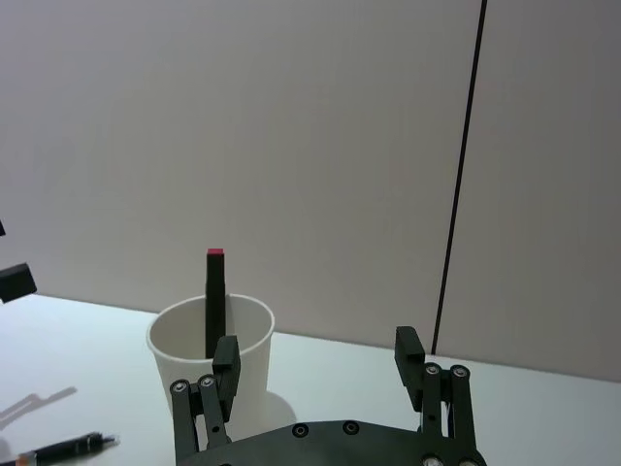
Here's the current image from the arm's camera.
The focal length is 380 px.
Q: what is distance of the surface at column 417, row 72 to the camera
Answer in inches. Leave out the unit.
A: 13.5
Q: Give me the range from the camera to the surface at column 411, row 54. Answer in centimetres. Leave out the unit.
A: 33.9
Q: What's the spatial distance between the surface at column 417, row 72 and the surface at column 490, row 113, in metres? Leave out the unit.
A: 0.074
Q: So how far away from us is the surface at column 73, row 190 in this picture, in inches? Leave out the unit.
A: 18.5
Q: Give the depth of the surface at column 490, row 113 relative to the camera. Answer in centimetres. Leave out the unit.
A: 33.8
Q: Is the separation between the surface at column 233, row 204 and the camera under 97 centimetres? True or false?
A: True
